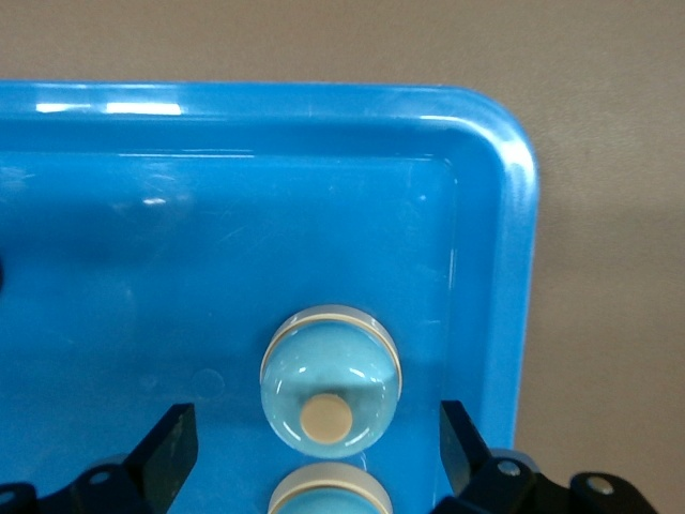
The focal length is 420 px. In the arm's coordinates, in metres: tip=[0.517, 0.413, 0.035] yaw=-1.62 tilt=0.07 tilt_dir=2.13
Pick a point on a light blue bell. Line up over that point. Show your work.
Light blue bell: at (333, 377)
Going straight down, the gripper lands at: (317, 409)
Offset right in the image ≈ 0.007 m
Offset up in the image ≈ 0.014 m
Image right, in the arm's axes = (cos(yaw), sin(yaw)) = (cos(-1.62), sin(-1.62)) = (-0.049, -0.999)
Image up, in the arm's axes = (-sin(yaw), cos(yaw)) = (0.999, -0.049)
Move = offset right × image right + offset up × image up = 0.007 × (-0.049, -0.999) + 0.014 × (0.999, -0.049) = (0.014, -0.008) m
Goal = tip + move = (0.517, 0.413) + (0.014, -0.008) = (0.531, 0.405) m
Length of the move = √(0.014² + (-0.008)²) = 0.016 m
Already lined up (within 0.02 m)? 0.016 < 0.02, so yes
